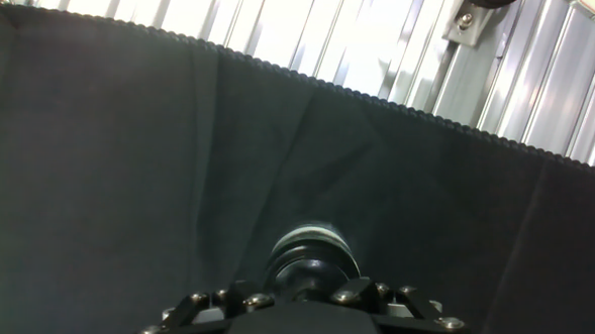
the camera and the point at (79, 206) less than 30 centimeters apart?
No

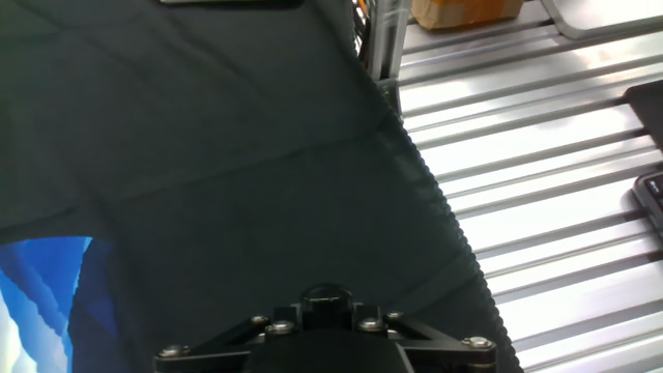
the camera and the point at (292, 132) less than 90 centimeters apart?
Yes

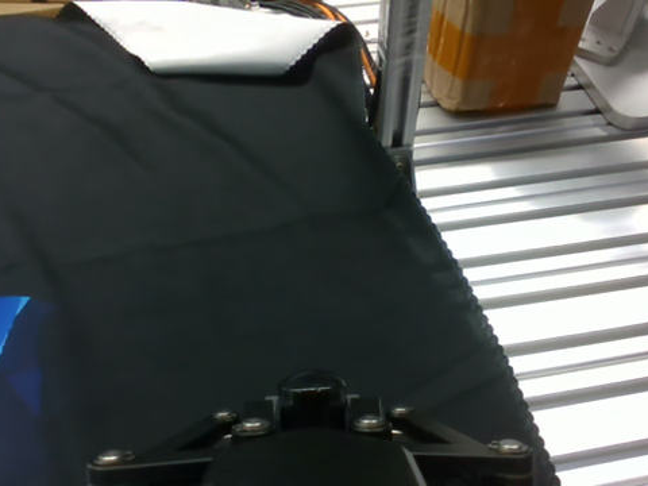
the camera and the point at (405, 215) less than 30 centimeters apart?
No

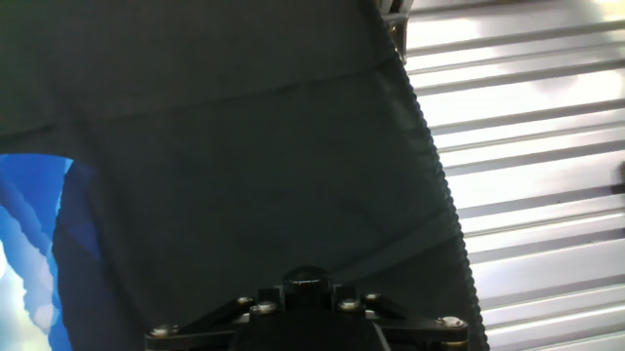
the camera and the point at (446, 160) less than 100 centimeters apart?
Yes

